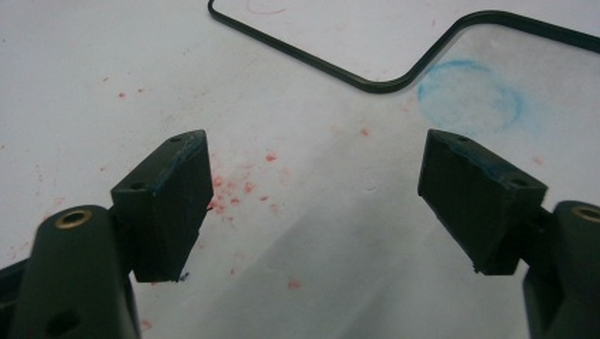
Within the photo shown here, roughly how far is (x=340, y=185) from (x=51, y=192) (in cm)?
14.4

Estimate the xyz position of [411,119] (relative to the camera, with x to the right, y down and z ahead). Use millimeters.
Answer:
(52, -24, 144)

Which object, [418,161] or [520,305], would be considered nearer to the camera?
[520,305]

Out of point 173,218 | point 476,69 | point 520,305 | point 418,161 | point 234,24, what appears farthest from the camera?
point 234,24

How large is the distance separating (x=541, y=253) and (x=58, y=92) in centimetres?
25.5

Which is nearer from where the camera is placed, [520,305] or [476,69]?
[520,305]

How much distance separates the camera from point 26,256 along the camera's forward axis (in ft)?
0.45

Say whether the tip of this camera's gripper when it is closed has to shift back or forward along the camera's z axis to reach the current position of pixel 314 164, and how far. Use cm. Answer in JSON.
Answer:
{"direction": "forward", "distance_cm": 3.1}

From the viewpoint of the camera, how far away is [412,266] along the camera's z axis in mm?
111

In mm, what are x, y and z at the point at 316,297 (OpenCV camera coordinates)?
(6, 46, 110)

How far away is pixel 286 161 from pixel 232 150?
0.093 feet

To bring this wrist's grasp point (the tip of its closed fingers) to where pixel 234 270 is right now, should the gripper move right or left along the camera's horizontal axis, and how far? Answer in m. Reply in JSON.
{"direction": "left", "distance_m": 0.030}

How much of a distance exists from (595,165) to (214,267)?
0.15 meters

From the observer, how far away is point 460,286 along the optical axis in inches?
4.14

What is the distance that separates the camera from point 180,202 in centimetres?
8.4

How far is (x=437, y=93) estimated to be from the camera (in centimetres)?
14.9

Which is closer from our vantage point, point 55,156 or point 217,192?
point 217,192

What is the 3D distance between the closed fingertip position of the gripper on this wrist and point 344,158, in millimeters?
34

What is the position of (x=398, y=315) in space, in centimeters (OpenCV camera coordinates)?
(3.3, 4.9, 10.3)

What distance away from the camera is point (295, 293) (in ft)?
0.37

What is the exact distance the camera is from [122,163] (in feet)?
0.51

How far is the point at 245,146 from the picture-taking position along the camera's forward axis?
0.493 ft

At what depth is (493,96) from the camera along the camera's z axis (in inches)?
5.65

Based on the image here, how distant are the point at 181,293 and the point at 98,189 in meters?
0.07

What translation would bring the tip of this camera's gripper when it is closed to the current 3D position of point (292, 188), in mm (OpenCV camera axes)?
(-8, 13, 27)

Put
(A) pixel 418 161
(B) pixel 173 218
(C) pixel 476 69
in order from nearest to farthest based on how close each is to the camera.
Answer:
(B) pixel 173 218, (A) pixel 418 161, (C) pixel 476 69

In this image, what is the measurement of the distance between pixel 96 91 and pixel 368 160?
0.17m
